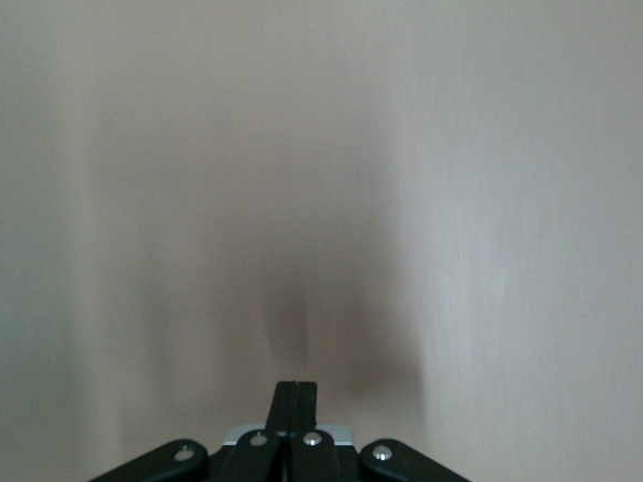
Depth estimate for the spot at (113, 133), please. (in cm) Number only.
18.1
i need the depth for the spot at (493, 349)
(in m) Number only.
0.158
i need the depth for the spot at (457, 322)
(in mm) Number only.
160
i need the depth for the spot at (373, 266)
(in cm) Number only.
16.5
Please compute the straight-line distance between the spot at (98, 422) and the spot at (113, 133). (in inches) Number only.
4.8
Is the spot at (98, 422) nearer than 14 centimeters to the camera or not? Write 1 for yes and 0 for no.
0
